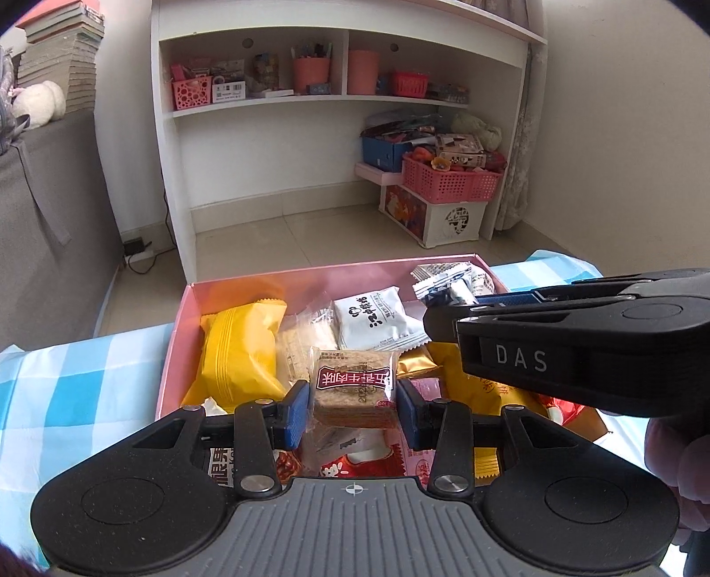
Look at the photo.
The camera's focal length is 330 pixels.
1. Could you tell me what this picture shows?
A black gripper with blue-tipped jaws holds a small brown wrapped snack over a pink box of assorted packets on a blue and white checked cloth, with a white shelf unit holding baskets and boxes behind it.
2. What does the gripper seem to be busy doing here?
It seems to be picking a small wrapped snack out of, or placing it into, a box of packaged snacks.
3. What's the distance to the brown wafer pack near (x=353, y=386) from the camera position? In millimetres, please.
139 millimeters
